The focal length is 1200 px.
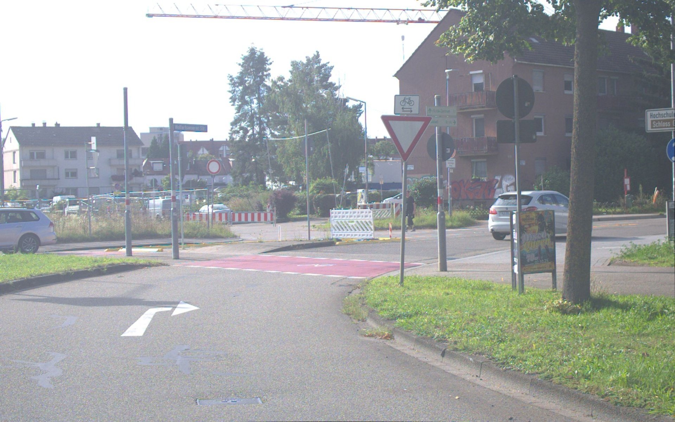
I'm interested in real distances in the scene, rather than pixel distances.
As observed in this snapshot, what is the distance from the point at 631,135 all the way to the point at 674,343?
6511 cm

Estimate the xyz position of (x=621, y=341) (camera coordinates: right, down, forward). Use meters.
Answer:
(2.74, 1.28, 11.54)

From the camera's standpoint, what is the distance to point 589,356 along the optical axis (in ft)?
34.9

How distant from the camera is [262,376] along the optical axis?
1033cm

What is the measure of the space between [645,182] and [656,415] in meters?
67.5

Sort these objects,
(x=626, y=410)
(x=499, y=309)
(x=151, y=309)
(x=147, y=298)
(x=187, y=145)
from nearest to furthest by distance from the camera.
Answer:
1. (x=626, y=410)
2. (x=499, y=309)
3. (x=151, y=309)
4. (x=147, y=298)
5. (x=187, y=145)

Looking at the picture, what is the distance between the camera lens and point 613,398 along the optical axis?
26.8ft

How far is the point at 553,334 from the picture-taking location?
12.5 m

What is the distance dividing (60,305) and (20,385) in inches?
318

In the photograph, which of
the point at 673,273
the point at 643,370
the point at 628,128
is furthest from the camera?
the point at 628,128

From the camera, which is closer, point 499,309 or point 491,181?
point 499,309

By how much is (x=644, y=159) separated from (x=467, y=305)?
6079 centimetres

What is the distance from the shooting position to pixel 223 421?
333 inches

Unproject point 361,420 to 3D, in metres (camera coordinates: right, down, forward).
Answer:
(0.19, 1.47, 8.35)

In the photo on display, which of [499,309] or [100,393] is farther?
[499,309]

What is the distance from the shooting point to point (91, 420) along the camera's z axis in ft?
27.8

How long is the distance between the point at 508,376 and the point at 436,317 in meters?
4.43

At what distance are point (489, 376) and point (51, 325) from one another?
678 centimetres

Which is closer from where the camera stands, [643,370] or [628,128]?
[643,370]

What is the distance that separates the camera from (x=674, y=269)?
72.1ft

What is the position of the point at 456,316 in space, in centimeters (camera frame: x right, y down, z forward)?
(143, 128, 1414)

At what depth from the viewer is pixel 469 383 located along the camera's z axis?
1008 centimetres

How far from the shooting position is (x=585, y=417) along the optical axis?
27.6 ft
